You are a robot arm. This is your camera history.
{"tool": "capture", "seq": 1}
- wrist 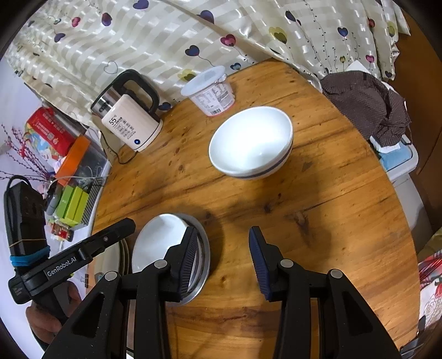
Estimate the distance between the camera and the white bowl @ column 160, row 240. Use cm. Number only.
20.0
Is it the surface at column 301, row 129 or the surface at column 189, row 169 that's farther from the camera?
surface at column 189, row 169
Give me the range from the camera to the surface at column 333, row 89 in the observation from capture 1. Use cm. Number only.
43.3
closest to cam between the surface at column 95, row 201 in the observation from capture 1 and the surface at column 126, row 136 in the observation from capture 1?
surface at column 126, row 136 in the observation from capture 1
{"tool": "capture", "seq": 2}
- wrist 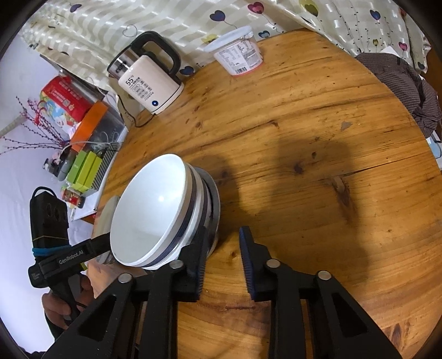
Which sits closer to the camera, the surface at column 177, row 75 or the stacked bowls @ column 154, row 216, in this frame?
stacked bowls @ column 154, row 216
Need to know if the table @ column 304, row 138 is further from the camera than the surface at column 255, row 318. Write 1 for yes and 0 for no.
1
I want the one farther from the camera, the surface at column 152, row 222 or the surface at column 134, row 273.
surface at column 134, row 273
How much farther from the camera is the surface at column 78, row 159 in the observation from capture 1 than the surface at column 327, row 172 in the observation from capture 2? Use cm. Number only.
43.2
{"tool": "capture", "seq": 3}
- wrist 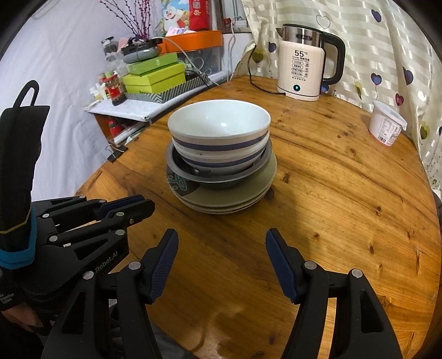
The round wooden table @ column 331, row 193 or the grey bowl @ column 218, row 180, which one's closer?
grey bowl
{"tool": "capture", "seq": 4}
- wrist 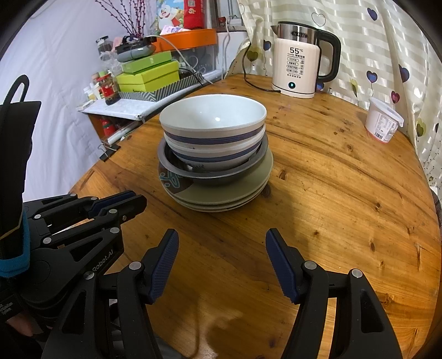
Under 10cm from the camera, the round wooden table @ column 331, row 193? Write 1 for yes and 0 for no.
0
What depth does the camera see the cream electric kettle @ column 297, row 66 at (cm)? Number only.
34.2
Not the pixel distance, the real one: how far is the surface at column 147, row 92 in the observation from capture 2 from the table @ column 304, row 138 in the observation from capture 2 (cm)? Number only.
44.6
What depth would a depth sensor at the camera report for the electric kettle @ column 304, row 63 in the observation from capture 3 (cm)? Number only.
32.9
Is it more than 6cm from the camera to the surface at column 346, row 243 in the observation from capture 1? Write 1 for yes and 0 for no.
1
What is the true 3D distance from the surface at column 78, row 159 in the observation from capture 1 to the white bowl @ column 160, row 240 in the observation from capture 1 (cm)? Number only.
71.1
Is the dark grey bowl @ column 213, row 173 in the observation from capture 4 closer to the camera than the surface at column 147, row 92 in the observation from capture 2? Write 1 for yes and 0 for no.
1
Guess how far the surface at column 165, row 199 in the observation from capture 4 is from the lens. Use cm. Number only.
22.1
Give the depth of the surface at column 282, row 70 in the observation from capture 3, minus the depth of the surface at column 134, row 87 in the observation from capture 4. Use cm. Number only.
-7.9
